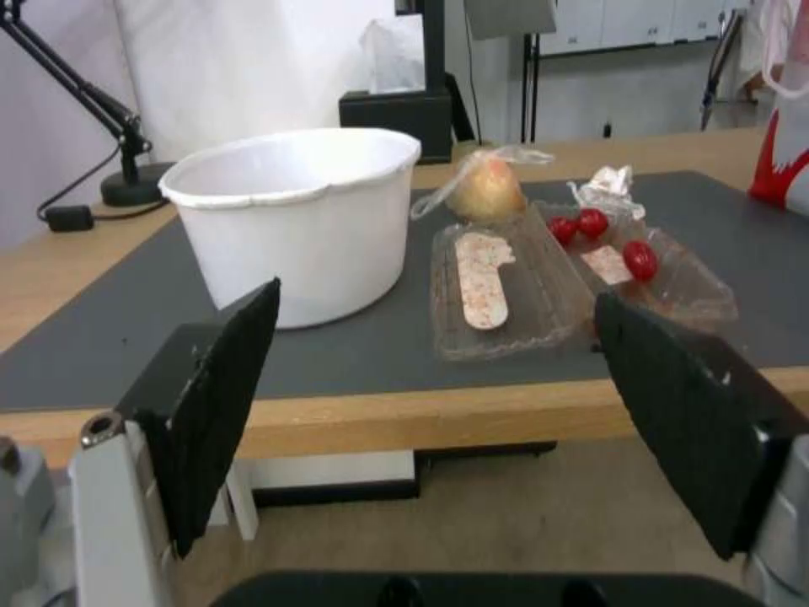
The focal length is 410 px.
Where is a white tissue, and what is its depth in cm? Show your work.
Position in the image: (392, 40)
Edges: (366, 56), (423, 51)
Span in the image = sqrt((423 - 366)**2 + (56 - 51)**2) = 57 px
Actual span ~ 10.3 cm
Distance from the camera = focal length * actual span / span in the image = 410 * 10.3 / 57 = 74.1 cm
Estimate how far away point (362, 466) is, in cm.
126.3
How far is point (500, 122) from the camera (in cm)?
312.1
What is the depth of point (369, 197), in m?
0.310
